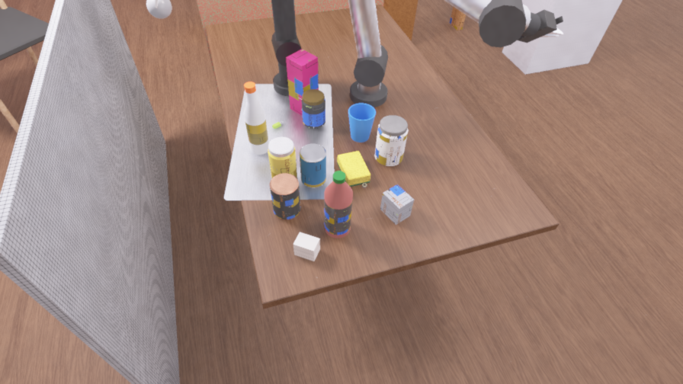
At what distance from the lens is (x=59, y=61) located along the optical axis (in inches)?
38.12

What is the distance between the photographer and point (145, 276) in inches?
50.11

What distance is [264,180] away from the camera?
1.204 metres

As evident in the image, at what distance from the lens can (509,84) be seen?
2610 mm

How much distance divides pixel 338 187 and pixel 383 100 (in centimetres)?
59.0

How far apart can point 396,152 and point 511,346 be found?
0.881 meters

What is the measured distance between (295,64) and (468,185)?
0.634 meters

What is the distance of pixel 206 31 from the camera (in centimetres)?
180.6

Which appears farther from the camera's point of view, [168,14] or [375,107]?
[375,107]

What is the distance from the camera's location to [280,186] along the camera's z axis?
104.3 cm

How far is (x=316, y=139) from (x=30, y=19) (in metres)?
1.786

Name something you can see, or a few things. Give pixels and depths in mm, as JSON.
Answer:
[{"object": "ball", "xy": [161, 8], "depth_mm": 1170}, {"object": "can", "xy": [312, 165], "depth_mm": 1117}, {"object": "box", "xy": [301, 77], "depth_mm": 1280}, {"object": "jar", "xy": [313, 108], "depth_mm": 1291}]

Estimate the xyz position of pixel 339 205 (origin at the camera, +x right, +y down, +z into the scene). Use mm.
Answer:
(-4, 31, 975)

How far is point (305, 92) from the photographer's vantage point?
130.7cm

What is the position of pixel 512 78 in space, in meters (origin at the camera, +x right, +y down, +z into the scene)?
(1.097, -0.726, 2.656)

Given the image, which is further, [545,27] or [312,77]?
[312,77]

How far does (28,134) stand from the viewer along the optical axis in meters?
0.748

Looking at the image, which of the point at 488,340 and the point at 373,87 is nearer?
the point at 373,87
